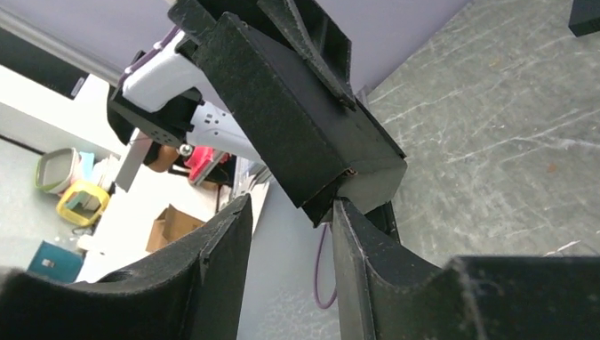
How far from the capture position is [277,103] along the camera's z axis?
0.161m

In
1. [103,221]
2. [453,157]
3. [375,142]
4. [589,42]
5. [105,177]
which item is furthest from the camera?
[105,177]

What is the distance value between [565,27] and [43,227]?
3325 millimetres

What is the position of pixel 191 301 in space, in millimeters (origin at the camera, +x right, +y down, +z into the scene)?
(-20, 24, 72)

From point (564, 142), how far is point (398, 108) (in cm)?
33.9

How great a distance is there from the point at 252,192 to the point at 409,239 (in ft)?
2.051

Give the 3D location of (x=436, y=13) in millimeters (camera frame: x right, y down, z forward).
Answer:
(273, -312, 750)

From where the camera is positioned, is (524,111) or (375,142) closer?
(375,142)

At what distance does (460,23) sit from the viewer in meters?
0.712

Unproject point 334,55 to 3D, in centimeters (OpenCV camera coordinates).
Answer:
(2.3, -7.5, 24.9)

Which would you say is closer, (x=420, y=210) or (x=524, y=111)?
(x=524, y=111)

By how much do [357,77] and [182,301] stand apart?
2.742ft

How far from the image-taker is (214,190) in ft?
11.912

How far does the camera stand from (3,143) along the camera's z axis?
3.026 m

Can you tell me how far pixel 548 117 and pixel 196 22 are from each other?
18.00 inches

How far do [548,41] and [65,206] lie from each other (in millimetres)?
3228

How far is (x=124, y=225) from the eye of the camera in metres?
2.938

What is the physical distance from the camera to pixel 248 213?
140 millimetres

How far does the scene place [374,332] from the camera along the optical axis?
6.3cm

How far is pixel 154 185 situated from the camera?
329.0cm

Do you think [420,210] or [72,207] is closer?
[420,210]

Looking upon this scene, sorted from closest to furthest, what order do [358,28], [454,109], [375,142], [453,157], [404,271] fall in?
[404,271] < [375,142] < [453,157] < [454,109] < [358,28]

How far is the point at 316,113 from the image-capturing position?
16.6 cm
